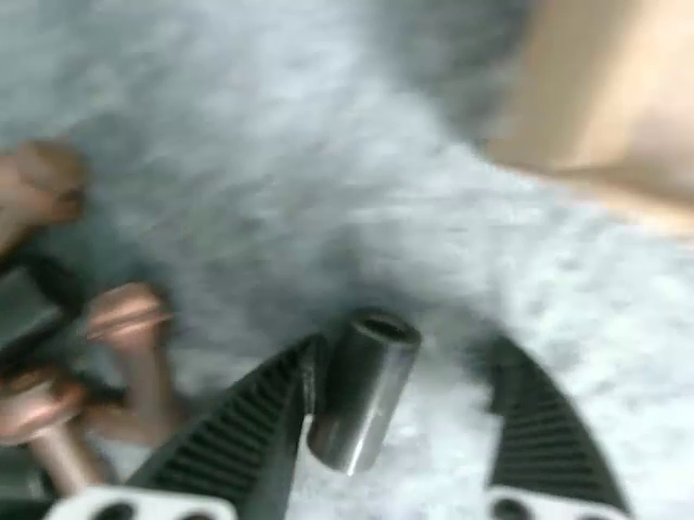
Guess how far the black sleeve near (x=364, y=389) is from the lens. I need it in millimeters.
The depth is 111 mm.
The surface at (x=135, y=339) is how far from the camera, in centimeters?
Roughly 11.0 cm from the viewpoint.
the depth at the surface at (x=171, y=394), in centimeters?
That's 12.1 cm.
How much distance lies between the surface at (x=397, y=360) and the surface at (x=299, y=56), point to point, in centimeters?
Looks like 6.8 cm.
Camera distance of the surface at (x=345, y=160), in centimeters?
Its depth is about 10.7 cm.
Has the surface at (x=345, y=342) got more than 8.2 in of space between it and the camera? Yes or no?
no
